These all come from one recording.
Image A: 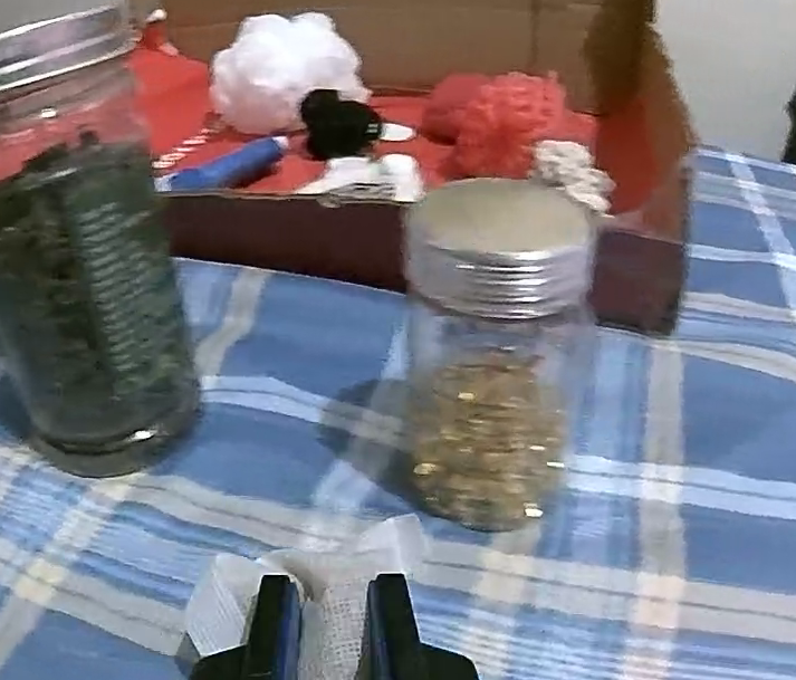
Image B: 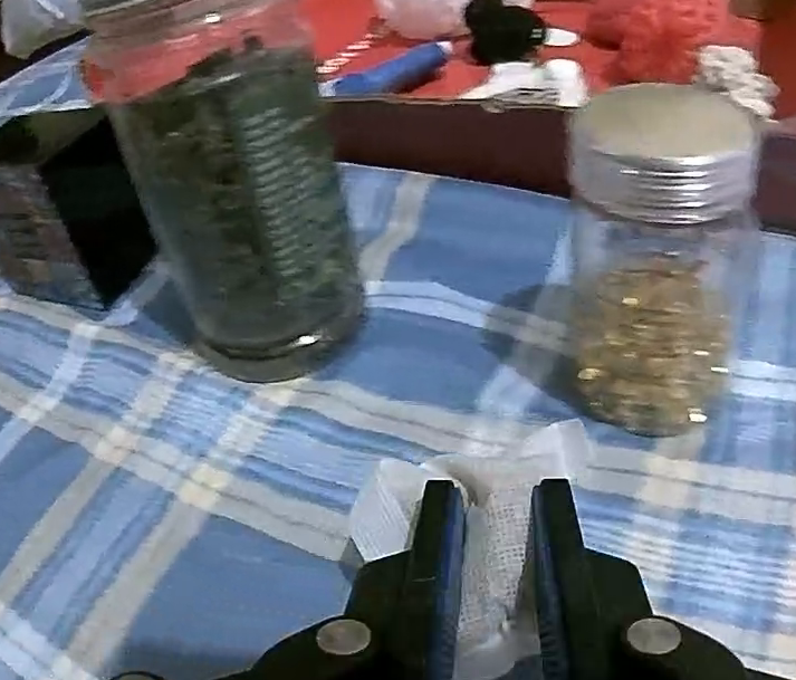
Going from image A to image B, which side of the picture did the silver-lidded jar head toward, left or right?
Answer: right
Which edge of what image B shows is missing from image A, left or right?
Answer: left
